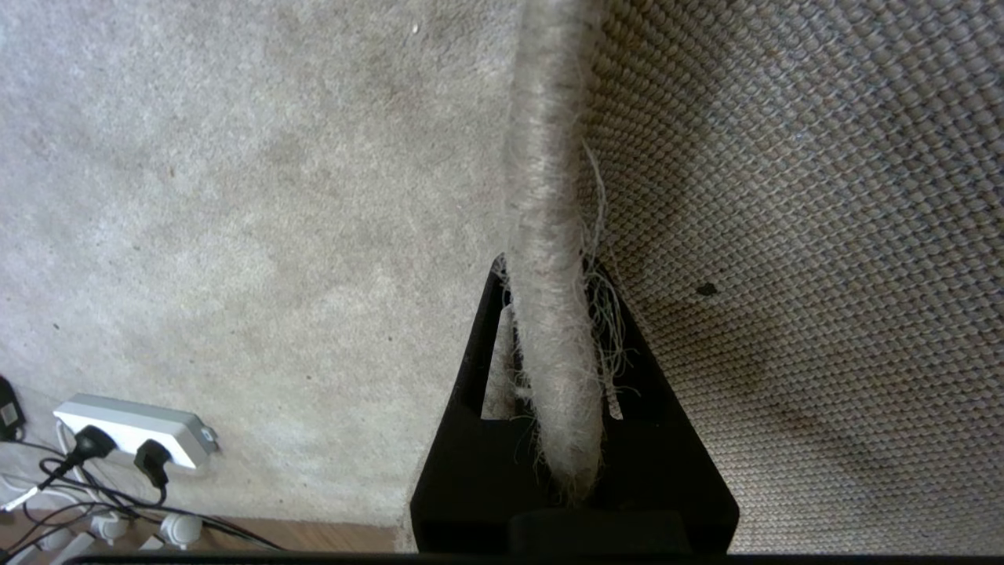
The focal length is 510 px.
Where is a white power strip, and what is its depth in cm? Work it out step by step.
Location: (134, 427)
Edge pixels: (129, 454), (142, 404)
Apparent size = sqrt((142 - 129)^2 + (454 - 404)^2) = 52 px
Actual size ≈ 6.0 cm
Depth = focal length * actual size / apparent size = 510 * 6.0 / 52 = 58.8 cm
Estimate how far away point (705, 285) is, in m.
0.201
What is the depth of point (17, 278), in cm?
48.8
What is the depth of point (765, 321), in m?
0.198
